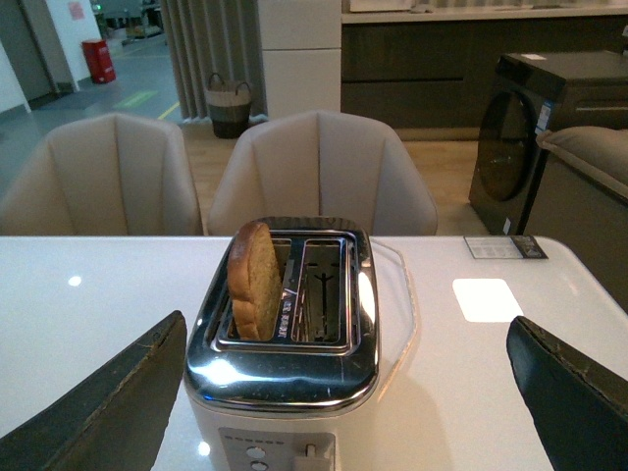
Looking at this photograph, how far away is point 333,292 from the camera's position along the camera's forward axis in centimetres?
42.1

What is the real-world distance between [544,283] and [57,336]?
0.772m

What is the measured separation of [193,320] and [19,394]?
22.8 cm

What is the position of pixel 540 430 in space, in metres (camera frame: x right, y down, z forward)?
(0.052, 0.043, 0.088)

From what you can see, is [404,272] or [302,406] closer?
[302,406]

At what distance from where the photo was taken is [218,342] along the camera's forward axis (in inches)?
11.92

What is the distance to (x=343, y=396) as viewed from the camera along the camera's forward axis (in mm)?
259

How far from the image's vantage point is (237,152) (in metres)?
0.883

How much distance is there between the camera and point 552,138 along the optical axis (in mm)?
1491

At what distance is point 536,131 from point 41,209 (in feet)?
5.815

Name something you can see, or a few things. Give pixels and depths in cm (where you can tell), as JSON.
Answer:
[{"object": "dark appliance", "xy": [520, 136]}, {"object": "toaster", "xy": [286, 353], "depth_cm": 28.7}, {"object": "basket", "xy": [228, 103]}]

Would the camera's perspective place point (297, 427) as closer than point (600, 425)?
No

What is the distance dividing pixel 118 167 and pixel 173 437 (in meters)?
0.739

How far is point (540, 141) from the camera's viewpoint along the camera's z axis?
1.562 metres

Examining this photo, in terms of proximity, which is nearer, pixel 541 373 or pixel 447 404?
pixel 541 373

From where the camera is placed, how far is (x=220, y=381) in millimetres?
273

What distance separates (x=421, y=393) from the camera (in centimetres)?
47.9

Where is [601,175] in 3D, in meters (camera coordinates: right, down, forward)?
(0.920, -0.208, 1.241)
